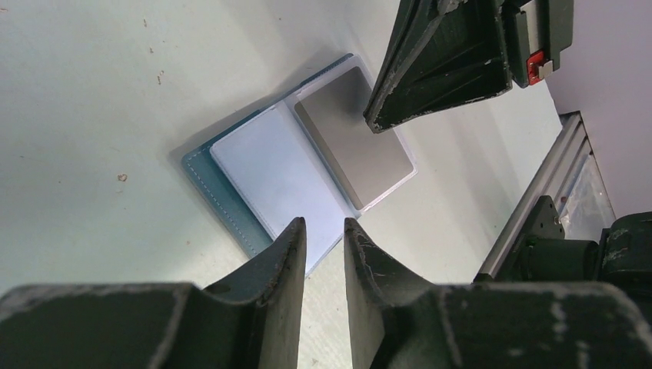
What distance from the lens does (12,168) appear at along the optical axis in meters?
0.142

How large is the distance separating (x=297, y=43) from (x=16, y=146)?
0.555 feet

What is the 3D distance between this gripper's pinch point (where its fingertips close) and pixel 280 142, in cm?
7.5

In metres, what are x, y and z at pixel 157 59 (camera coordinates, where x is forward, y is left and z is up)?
(0.180, 0.094, 0.069)

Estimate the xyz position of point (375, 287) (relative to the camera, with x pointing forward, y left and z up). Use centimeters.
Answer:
(7.3, -1.1, -2.2)

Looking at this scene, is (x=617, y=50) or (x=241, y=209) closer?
(x=241, y=209)

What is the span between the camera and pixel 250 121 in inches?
7.60

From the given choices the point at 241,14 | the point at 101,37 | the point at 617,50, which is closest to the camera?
the point at 101,37

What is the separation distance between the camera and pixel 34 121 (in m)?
0.148

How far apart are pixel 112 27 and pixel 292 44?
0.356 feet

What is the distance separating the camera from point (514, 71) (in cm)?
16.9

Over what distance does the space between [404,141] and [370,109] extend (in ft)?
0.288

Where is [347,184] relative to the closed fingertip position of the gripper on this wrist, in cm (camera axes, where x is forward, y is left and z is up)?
(7.9, -1.5, 1.9)

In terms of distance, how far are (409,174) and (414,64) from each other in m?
0.100

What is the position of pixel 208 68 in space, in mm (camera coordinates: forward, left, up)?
(196, 71, 70)

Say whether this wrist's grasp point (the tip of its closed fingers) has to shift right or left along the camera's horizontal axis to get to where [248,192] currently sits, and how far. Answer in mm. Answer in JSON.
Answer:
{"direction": "left", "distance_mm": 43}

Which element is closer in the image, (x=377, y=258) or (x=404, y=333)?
(x=404, y=333)

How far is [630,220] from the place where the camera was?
1.004 feet

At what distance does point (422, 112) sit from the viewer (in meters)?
0.200

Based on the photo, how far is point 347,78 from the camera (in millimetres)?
229

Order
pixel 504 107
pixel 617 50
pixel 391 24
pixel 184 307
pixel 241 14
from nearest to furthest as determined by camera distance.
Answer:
pixel 184 307
pixel 241 14
pixel 391 24
pixel 504 107
pixel 617 50

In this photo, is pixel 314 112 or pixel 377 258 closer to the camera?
pixel 377 258

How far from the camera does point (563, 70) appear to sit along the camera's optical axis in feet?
1.708

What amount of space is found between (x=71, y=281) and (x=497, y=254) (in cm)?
36.3

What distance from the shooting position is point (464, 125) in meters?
0.347

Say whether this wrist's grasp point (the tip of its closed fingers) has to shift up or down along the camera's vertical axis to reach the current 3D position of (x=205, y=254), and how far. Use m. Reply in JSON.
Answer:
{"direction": "down", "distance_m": 0.021}

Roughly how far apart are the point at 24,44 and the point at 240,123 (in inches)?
3.97
